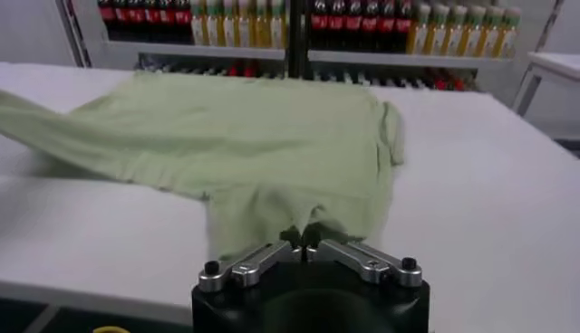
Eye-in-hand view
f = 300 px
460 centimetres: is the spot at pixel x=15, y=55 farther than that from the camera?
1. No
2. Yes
1
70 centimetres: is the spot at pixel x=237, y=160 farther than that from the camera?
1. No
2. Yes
1
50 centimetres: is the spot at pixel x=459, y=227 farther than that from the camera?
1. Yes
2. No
2
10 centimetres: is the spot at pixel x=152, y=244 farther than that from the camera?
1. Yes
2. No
1
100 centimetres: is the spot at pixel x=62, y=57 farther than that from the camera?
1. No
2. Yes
2
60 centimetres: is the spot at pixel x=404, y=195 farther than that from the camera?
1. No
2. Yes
1
